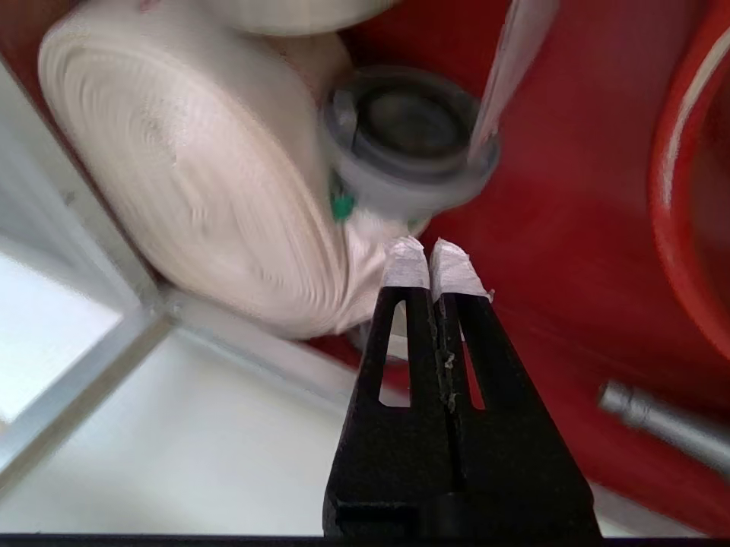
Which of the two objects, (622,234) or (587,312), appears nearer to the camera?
(622,234)

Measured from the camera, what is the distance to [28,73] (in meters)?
0.294

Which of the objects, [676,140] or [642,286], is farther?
[642,286]

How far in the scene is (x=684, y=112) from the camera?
19.0 cm

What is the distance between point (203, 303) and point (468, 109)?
0.301 meters

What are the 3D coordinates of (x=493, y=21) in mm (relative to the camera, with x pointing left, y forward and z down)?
(-74, 277, -144)

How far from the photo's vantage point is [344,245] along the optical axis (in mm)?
339

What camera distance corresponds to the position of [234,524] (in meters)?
0.411

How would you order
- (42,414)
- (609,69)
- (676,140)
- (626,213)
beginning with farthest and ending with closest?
(42,414) > (626,213) > (609,69) > (676,140)

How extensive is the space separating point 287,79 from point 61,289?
44.1 centimetres

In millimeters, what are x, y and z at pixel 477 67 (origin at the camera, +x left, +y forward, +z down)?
(-70, 302, -128)

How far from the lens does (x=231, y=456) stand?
434mm

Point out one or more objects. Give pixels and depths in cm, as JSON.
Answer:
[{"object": "grey metal nozzle", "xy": [718, 448], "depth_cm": 38.0}, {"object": "grey coupling", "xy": [406, 144], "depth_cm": 29.9}]

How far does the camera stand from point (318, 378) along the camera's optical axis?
447 mm

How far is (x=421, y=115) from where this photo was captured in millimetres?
312

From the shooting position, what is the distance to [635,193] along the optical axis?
12.43 inches

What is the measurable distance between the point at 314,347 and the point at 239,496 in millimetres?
145

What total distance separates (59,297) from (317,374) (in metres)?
0.339
